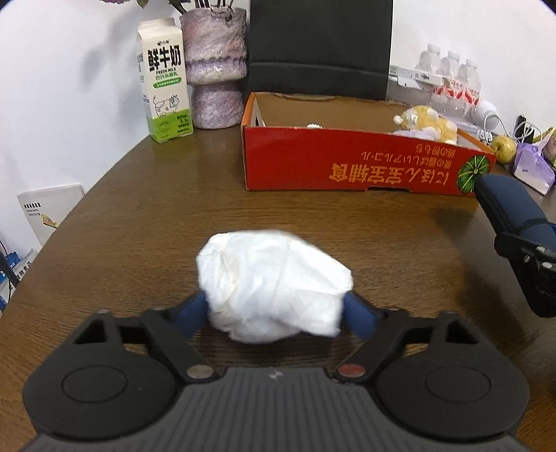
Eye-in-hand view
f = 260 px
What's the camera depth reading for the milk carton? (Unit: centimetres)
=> Approx. 30.3 cm.
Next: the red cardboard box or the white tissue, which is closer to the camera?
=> The white tissue.
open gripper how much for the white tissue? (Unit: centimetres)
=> Approx. 8.0 cm.
